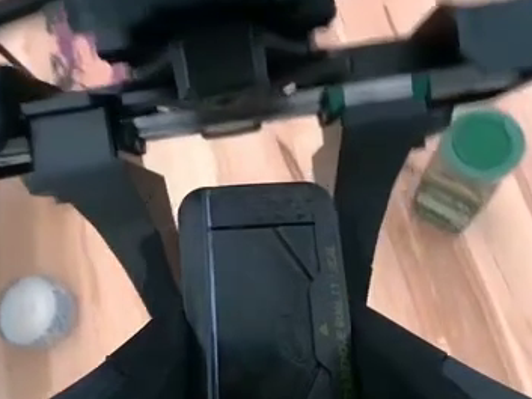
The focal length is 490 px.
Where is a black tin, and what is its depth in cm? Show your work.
Position in the image: (262, 333)
Endpoints: (196, 344), (350, 339)
Span in pixels = √((350 − 196)² + (344 − 339)²) = 154 px
Physical span ≈ 2.7 cm
Depth = focal length × physical span ÷ span in pixels = 490 × 2.7 ÷ 154 = 8.6 cm
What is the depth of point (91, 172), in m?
0.13
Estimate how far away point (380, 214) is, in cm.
13.3
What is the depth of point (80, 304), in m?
0.42
